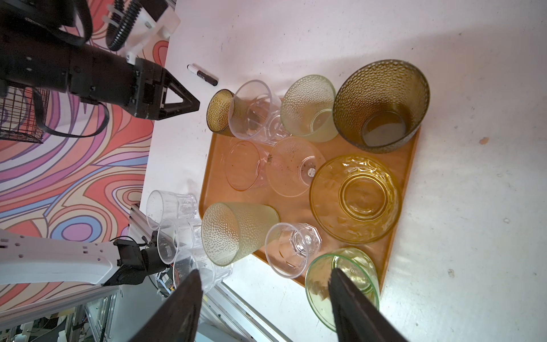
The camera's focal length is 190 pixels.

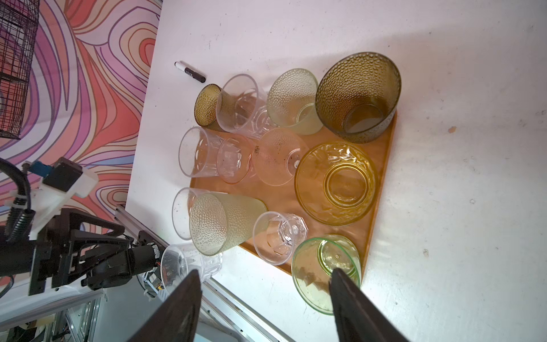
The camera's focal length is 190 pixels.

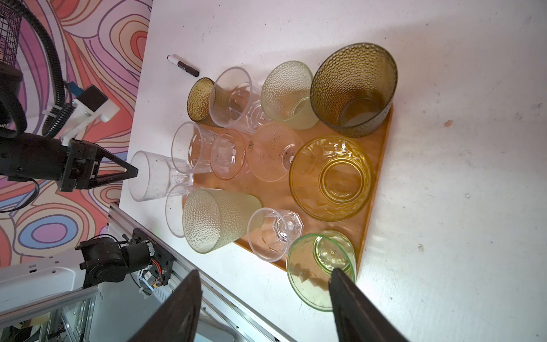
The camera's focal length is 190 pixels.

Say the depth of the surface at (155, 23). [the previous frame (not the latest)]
69.4 cm

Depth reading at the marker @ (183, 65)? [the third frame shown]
48.4 cm

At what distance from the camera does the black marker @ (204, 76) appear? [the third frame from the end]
49.4 cm

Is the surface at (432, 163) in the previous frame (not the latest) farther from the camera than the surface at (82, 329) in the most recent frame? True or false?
false

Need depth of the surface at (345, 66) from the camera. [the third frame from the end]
29.4 cm

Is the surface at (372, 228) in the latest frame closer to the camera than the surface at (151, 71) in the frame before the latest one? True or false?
true

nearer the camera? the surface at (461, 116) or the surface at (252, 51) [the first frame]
the surface at (461, 116)

